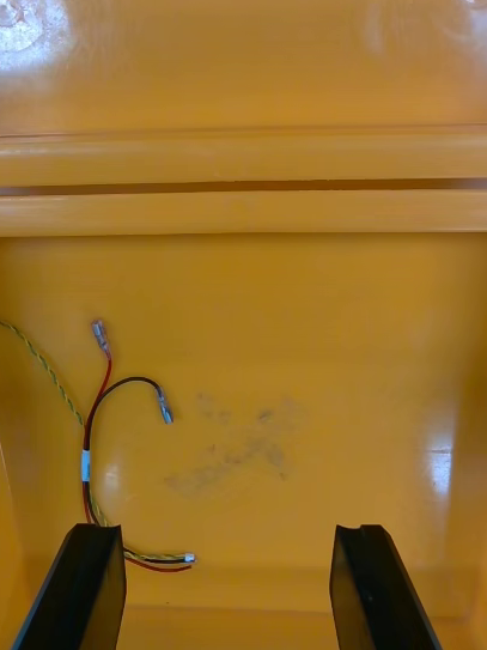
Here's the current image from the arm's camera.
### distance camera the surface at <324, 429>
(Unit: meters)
About 0.273 meters.

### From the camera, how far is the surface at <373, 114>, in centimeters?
The surface at <373, 114> sits about 21.2 centimeters away.

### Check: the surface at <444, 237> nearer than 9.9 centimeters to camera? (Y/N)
N

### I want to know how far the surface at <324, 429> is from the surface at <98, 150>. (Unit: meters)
They're about 0.190 meters apart.

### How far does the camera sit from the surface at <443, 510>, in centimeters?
Somewhere near 29.2 centimeters.

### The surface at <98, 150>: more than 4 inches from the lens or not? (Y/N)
Y

